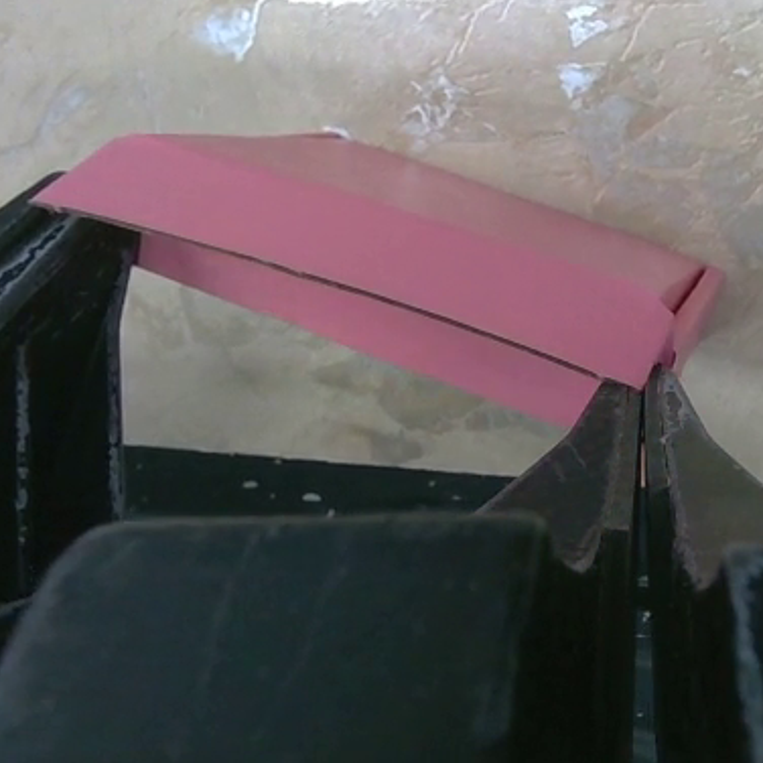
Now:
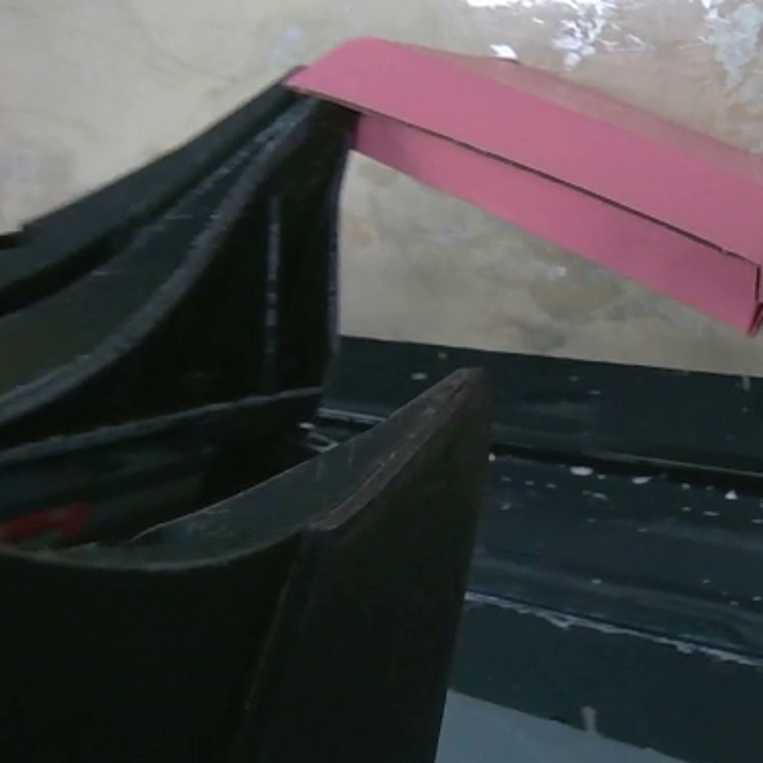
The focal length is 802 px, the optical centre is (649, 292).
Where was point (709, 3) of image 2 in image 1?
[572, 92]
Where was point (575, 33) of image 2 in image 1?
[421, 118]
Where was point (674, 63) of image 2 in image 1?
[534, 156]
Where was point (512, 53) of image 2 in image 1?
[348, 135]
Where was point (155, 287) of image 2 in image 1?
moved
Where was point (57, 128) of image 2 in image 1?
out of view
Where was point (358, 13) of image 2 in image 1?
[157, 81]
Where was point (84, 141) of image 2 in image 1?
out of view
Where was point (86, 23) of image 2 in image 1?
out of view
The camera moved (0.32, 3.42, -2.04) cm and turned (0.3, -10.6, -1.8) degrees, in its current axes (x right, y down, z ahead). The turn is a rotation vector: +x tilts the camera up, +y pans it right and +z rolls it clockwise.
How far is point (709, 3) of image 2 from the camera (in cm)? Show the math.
In image 1: (572, 92)
Lens distortion: small
Corrected for the turn = (572, 92) rotated by (-0.3, 10.6, 1.8) degrees = (727, 96)
Parallax in y = 96 - 3 = 93 px
Pixels from centre = 96 - 292 = -196 px
Depth = (focal length * move down - pixels from centre * move ahead) / parallax = (802 * 3.42 - (-196) * (-2.04)) / 93 = (2742.84 - 399.84) / 93 = 2343 / 93 = 25.2 cm
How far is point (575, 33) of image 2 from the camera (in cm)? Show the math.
In image 1: (421, 118)
Lens distortion: small
Corrected for the turn = (421, 118) rotated by (-0.3, 10.6, 1.8) degrees = (580, 124)
Parallax in y = 124 - 33 = 91 px
Pixels from centre = 124 - 292 = -168 px
Depth = (focal length * move down - pixels from centre * move ahead) / parallax = (802 * 3.42 - (-168) * (-2.04)) / 91 = (2742.84 - 342.72) / 91 = 2400.12 / 91 = 26.4 cm
